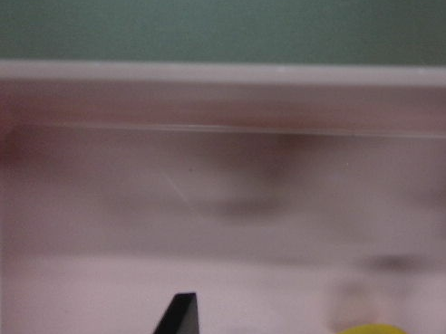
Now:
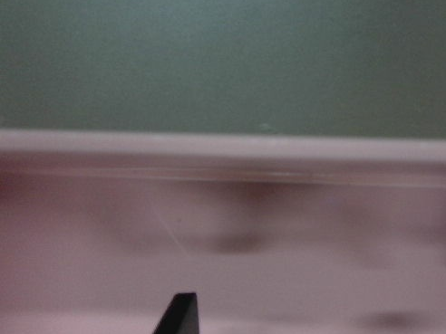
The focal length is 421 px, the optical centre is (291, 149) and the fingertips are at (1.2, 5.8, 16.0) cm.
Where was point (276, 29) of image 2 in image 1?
out of view
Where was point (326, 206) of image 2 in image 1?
[330, 161]
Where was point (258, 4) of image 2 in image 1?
out of view
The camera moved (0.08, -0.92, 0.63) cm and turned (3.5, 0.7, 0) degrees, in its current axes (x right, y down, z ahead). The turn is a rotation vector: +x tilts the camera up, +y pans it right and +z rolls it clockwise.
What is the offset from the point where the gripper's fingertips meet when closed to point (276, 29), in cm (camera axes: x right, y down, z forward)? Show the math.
Match in image 1: out of view, so can't triangulate
Depth ≈ 18.3 cm
Right of the camera = (x - centre x) * depth / focal length = (276 - 291) * 18.3 / 421 = -0.7 cm
Down from the camera = (y - centre y) * depth / focal length = (29 - 149) * 18.3 / 421 = -5.2 cm
Offset = (right, down, depth) - fingertips = (-0.7, -5.2, 18.3) - (1.2, 5.8, 16.0) = (-1.9, -11.0, 2.3) cm
Would closing now pinch that exact spot? no
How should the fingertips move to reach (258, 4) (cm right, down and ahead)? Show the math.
Match in image 1: out of view, so can't triangulate
Depth ≈ 18.4 cm
Right of the camera = (x - centre x) * depth / focal length = (258 - 291) * 18.4 / 421 = -1.4 cm
Down from the camera = (y - centre y) * depth / focal length = (4 - 149) * 18.4 / 421 = -6.3 cm
Offset = (right, down, depth) - fingertips = (-1.4, -6.3, 18.4) - (1.2, 5.8, 16.0) = (-2.6, -12.1, 2.4) cm
Would closing now pinch that exact spot? no
